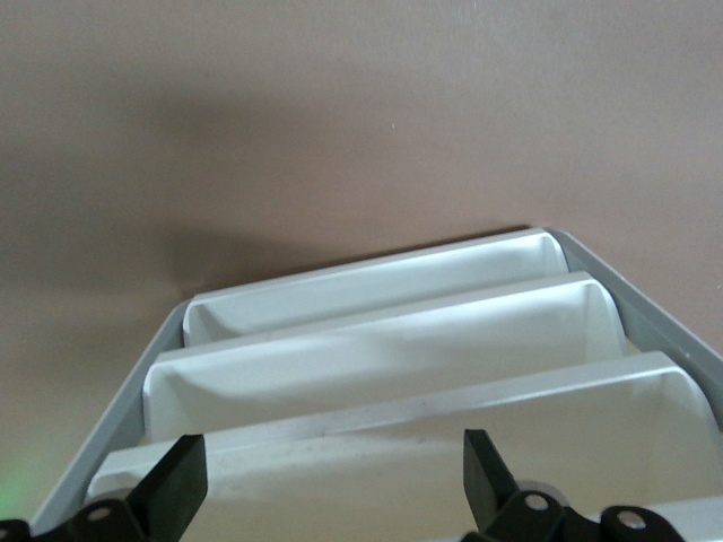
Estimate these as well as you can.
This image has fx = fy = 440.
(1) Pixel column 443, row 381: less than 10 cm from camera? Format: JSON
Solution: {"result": false}
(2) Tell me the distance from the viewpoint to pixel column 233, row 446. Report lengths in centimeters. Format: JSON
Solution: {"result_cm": 18.1}
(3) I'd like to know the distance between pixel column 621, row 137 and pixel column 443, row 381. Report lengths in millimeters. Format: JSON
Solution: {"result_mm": 199}
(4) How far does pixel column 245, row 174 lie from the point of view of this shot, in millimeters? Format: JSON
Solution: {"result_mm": 285}
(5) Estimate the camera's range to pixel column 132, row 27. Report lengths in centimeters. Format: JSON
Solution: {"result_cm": 24.3}
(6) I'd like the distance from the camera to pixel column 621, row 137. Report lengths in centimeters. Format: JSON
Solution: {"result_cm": 28.6}
